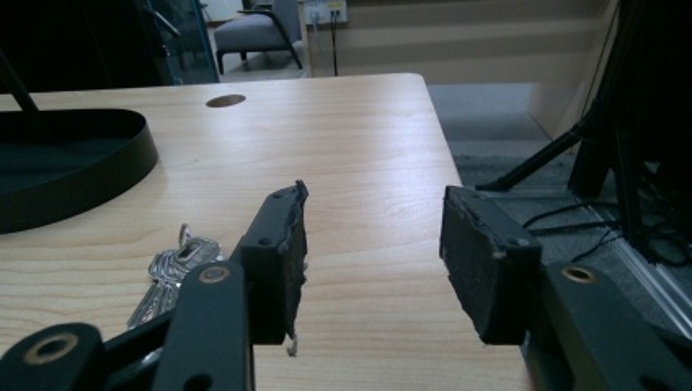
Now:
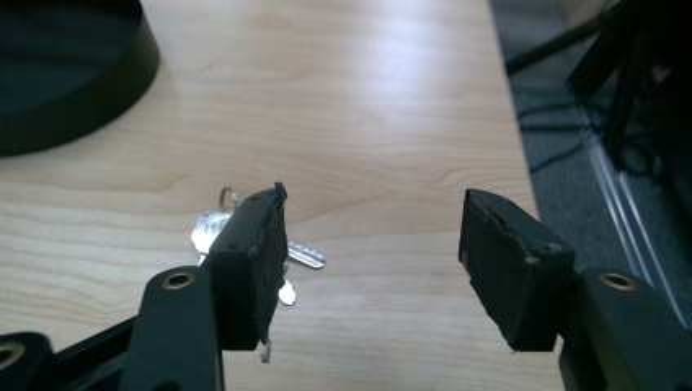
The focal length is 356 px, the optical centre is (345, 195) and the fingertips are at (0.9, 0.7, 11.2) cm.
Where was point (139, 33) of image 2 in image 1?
[140, 134]
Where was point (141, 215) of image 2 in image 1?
[110, 260]
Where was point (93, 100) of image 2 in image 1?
[92, 181]
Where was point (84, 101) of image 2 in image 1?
[84, 181]
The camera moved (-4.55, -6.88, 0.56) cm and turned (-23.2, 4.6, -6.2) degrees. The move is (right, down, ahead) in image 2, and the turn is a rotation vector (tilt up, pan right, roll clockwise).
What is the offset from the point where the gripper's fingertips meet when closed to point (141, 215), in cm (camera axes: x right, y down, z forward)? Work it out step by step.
In image 1: (110, 260)
Lens distortion: small
With the camera's turn undone = (110, 260) rotated by (23.2, -4.6, 6.2) degrees = (62, 83)
Parallax in y = 83 - 215 = -132 px
Pixels from centre = 83 - 195 = -112 px
Depth = (focal length * move down - pixels from centre * move ahead) / parallax = (356 * (-6.88) - (-112) * 0.56) / (-132) = (-2449.28 - (-62.72)) / (-132) = -2386.56 / (-132) = 18.1 cm
Right of the camera: about -10.5 cm
Down from the camera: about 1.1 cm
From the fingertips = (right, down, depth) - fingertips = (-10.5, 1.1, 18.1) - (0.9, 0.7, 11.2) = (-11.4, 0.4, 6.9) cm
Would the fingertips close on that exact spot? no
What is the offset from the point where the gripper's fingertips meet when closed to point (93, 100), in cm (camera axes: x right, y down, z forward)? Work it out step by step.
In image 1: (92, 181)
Lens distortion: small
With the camera's turn undone = (92, 181) rotated by (23.2, -4.6, 6.2) degrees = (21, -18)
Parallax in y = -18 - 100 = -118 px
Pixels from centre = -18 - 195 = -213 px
Depth = (focal length * move down - pixels from centre * move ahead) / parallax = (356 * (-6.88) - (-213) * 0.56) / (-118) = (-2449.28 - (-119.28)) / (-118) = -2330 / (-118) = 19.7 cm
Right of the camera: about -14.1 cm
Down from the camera: about -5.3 cm
From the fingertips = (right, down, depth) - fingertips = (-14.1, -5.3, 19.7) - (0.9, 0.7, 11.2) = (-15.0, -6.0, 8.5) cm
Would the fingertips close on that exact spot? no
